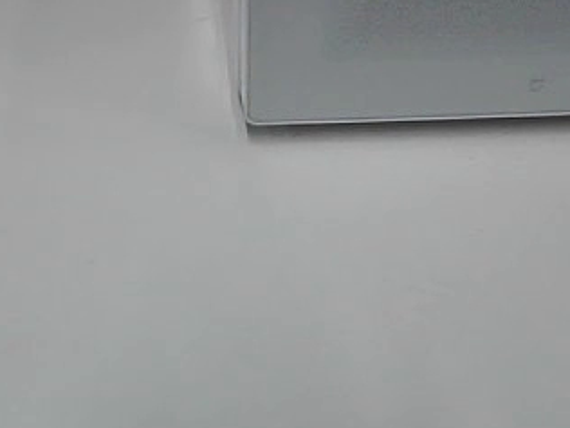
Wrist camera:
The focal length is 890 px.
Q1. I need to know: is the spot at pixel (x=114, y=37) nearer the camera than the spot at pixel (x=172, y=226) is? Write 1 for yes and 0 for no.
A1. 0

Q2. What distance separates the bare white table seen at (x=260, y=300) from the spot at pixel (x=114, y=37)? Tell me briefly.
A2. Just about 10 in.

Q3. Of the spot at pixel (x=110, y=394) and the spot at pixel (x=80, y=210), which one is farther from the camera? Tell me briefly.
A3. That would be the spot at pixel (x=80, y=210).

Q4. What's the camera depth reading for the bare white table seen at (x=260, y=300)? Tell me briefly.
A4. That's 18 in.

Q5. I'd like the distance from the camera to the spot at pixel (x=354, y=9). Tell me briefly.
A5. Looks like 19 in.

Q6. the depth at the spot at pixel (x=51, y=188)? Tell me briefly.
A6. It's 20 in away.

